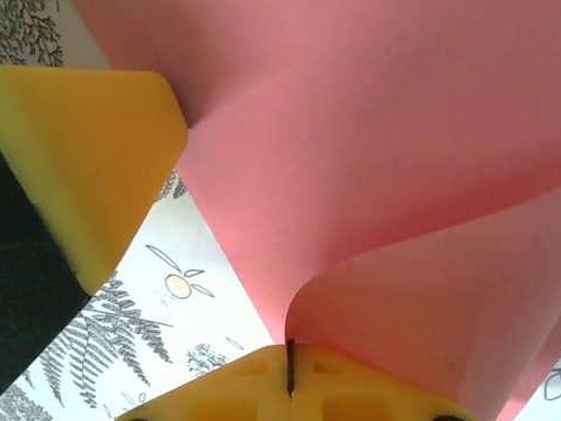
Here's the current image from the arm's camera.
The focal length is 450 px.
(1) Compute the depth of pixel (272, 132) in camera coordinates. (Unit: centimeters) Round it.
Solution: 9 centimetres
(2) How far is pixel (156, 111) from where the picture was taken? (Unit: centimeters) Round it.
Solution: 8 centimetres
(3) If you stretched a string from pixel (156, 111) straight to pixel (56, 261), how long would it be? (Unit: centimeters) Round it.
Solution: 3 centimetres
